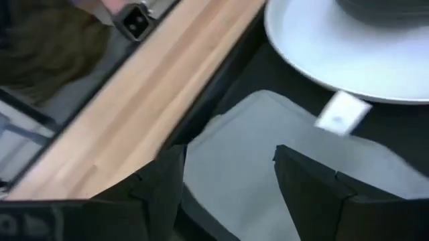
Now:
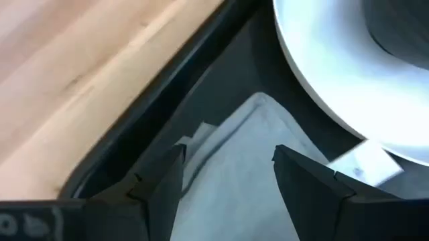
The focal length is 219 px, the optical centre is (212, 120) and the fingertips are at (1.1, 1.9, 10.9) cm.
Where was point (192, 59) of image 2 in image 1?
[223, 74]
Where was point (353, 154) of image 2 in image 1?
[333, 107]
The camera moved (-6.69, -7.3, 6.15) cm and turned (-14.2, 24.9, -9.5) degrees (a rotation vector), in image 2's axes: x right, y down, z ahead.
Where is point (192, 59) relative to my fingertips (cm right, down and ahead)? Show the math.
Match in image 1: (223, 74)
Lens distortion: small
Without the rotation = (223, 74) rotated by (14.2, -24.9, 9.5) degrees = (134, 1)
Disparity in x = 134 - 192 = -58 px
Pixels from centre = 134 - 212 = -78 px
Depth = (focal length * move right - pixels from centre * move ahead) / disparity = (219 * (-6.69) - (-78) * 6.15) / (-58) = (-1465.11 - (-479.7)) / (-58) = -985.41 / (-58) = 17.0 cm
Right of the camera = (x - centre x) * depth / focal length = (192 - 212) * 17.0 / 219 = -1.6 cm
Down from the camera = (y - centre y) * depth / focal length = (59 - 120) * 17.0 / 219 = -4.7 cm
From the fingertips = (right, down, depth) - fingertips = (-1.6, -4.7, 17.0) - (1.1, 1.9, 10.9) = (-2.7, -6.6, 6.1) cm
Would closing now pinch that exact spot? no
